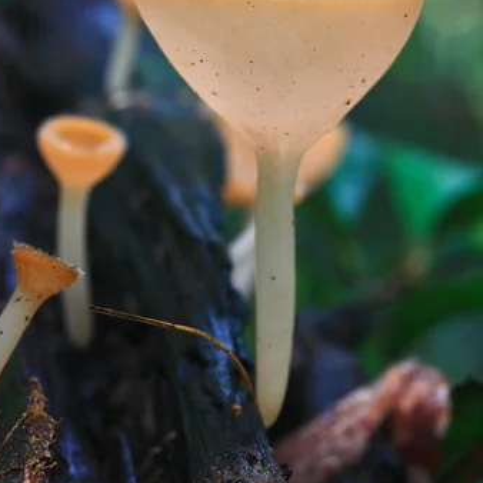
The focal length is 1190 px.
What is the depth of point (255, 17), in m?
0.12
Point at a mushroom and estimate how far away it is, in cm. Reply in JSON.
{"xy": [279, 87], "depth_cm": 12.6}
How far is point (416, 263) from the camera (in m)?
0.25
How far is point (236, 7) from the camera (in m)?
0.12
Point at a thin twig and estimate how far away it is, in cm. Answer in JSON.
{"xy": [185, 330], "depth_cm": 14.6}
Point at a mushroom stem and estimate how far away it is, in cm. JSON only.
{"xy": [273, 280], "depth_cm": 13.8}
